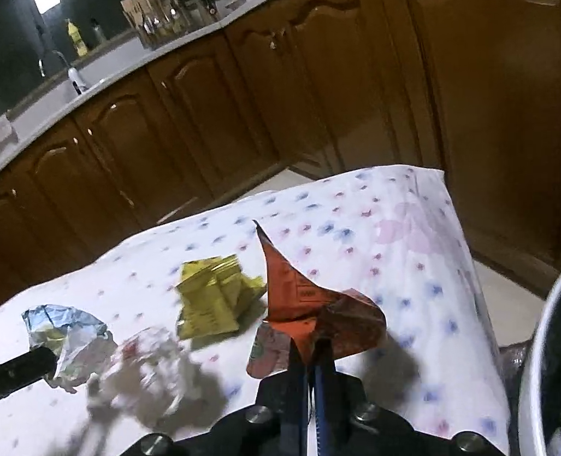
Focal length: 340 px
**Question:** Now determine: point (499,53) or the crumpled white-and-red wrapper at pixel (147,369), which is farther from the camera?
**Answer:** Point (499,53).

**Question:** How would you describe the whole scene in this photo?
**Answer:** A black gripper reaches over a table with a white, spotted cover, where several crumpled wrappers lie. Behind the table are brown wooden cabinets under a light countertop, and the curved edge of a round object shows at the right.

**Question:** Say how far the red-orange wrapper at pixel (309,306) is from the yellow wrapper at pixel (212,297). Say it as you would aloud.
**Answer:** Eleven centimetres.

**Question:** Checking: how far is the yellow wrapper at pixel (212,297) from my camera right now? Say it as you would aloud.
**Answer:** Twenty-one centimetres.

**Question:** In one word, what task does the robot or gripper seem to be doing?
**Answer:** Tidying

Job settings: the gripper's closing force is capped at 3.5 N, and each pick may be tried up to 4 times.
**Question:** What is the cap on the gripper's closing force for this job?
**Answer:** 3.5 N

**Question:** Give the 3D distance separating the crumpled white-and-red wrapper at pixel (147,369) and point (146,278). Say it as you would aloud.
**Answer:** Eighteen centimetres.

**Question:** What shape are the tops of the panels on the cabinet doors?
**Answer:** Arched

